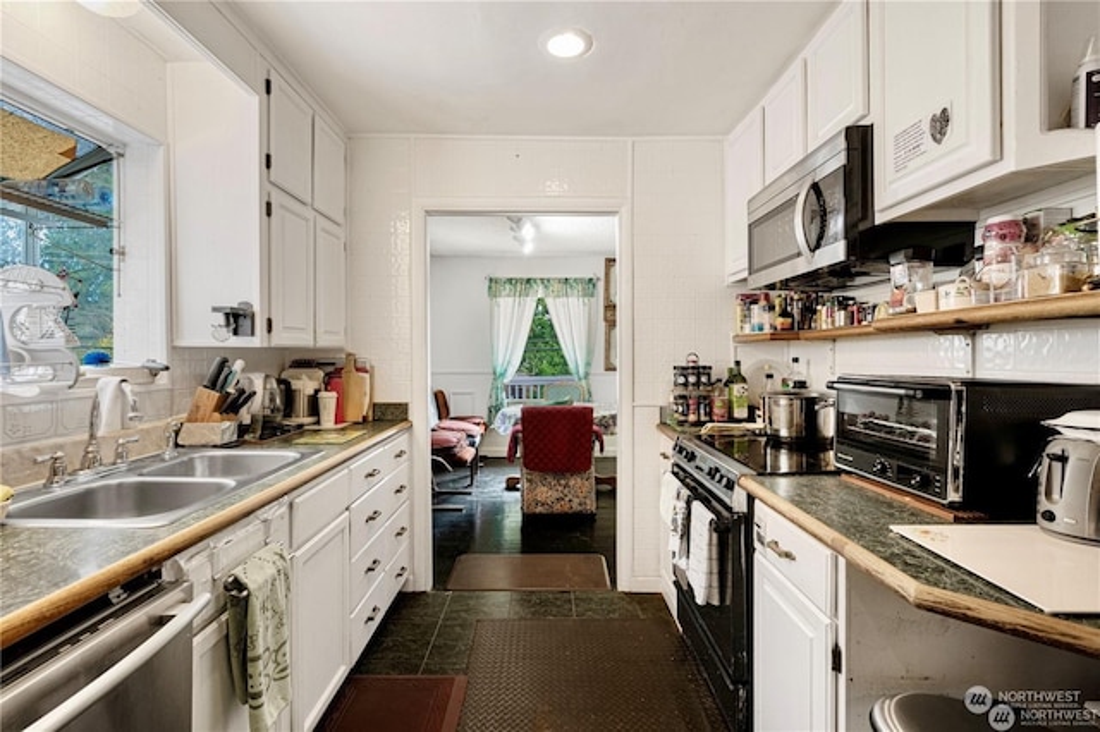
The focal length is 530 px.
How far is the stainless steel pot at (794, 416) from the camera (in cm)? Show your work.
Edges: (763, 416), (835, 416)
Actual size ≈ 28.9 cm
Size in the image = 835 − 763 = 72 px
Depth = focal length × actual size ÷ size in the image = 530 × 28.9 ÷ 72 = 212.7 cm
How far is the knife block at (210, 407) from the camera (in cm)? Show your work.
Edges: (185, 416), (236, 416)
Actual size ≈ 19.0 cm
Size in the image = 236 − 185 = 51 px
Depth = focal length × actual size ÷ size in the image = 530 × 19.0 ÷ 51 = 197.5 cm
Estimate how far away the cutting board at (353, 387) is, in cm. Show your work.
Edges: (353, 353), (356, 423)
Actual size ≈ 36.5 cm
Size in the image = √((356 − 353)² + (423 − 353)²) = 70 px
Depth = focal length × actual size ÷ size in the image = 530 × 36.5 ÷ 70 = 276.4 cm
